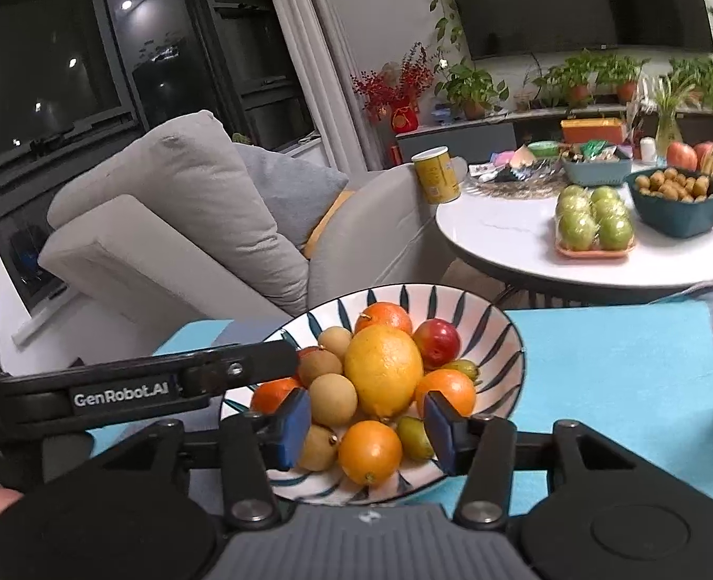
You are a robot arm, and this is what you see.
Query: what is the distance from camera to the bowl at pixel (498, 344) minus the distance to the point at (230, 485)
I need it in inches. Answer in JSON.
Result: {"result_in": 6.1}
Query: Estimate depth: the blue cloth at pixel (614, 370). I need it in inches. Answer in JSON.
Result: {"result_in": 7.7}
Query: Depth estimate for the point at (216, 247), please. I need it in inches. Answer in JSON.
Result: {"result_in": 21.5}
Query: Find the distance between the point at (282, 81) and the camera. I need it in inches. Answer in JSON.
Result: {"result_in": 78.8}
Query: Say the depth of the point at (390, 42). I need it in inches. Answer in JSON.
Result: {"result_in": 81.9}
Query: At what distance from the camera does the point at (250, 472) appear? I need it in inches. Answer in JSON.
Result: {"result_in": 2.6}
